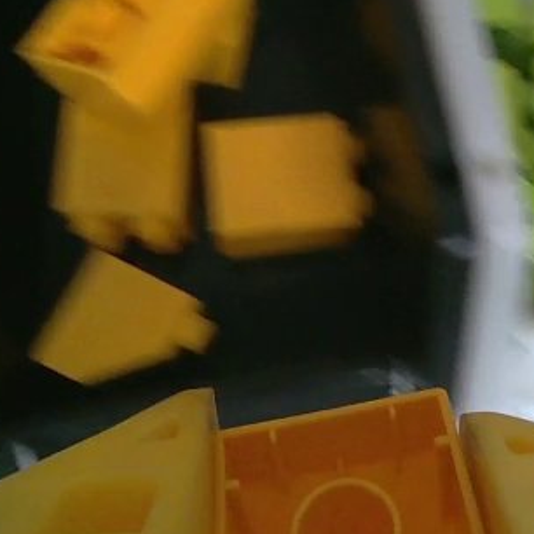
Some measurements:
distance from camera to the orange-yellow lego at (x=285, y=194)? [m]
Answer:
0.188m
Estimate the orange-yellow lego at (x=285, y=194)'s real width, not how big it looks in the image. [m]
Answer:
0.042m
